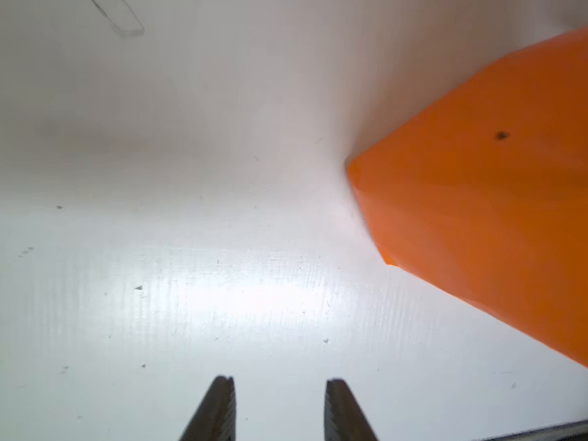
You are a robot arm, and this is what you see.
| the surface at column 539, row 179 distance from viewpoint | 10.5 centimetres |
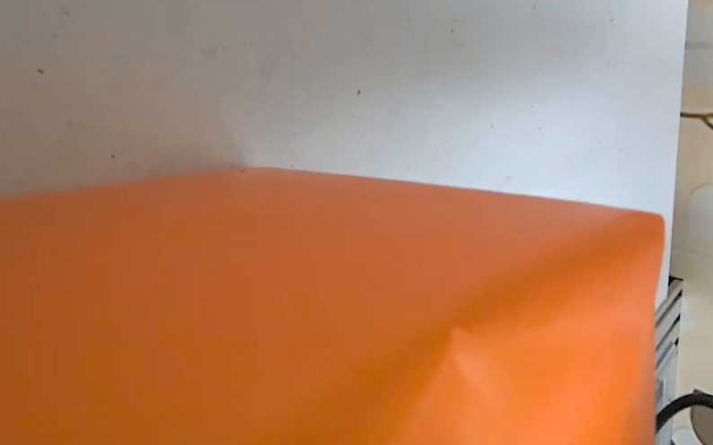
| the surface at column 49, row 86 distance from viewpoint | 16.6 centimetres |
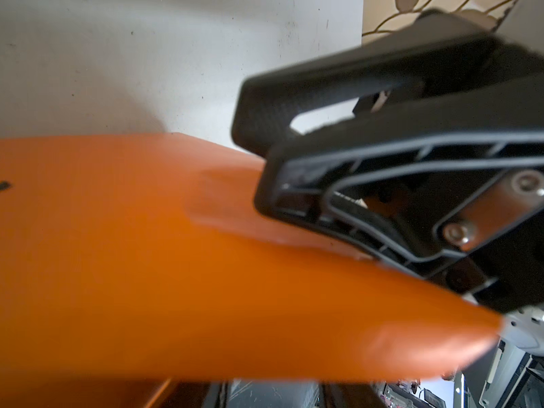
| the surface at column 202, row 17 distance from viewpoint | 20.2 centimetres |
